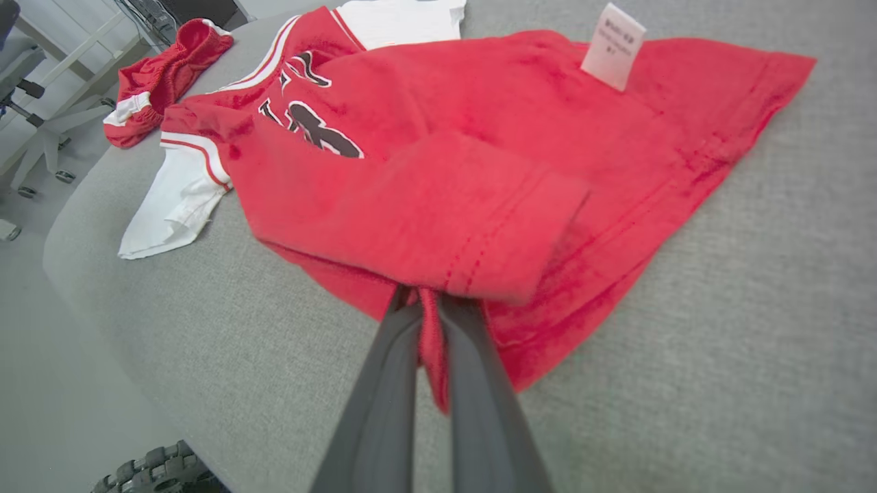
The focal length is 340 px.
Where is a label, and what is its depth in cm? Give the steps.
Location: (616, 42)
Edges: (593, 38), (636, 54)
Apparent size = √((636 − 593)² + (54 − 38)²) = 46 px
Physical size ≈ 2.1 cm
Depth = focal length × physical size / apparent size = 340 × 2.1 / 46 = 15.5 cm
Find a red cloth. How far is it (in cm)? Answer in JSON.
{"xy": [162, 76], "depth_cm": 41.0}
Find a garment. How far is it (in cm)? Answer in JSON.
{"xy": [442, 166], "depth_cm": 11.0}
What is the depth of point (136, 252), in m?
0.28
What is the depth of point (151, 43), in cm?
181.6
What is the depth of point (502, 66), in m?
0.19
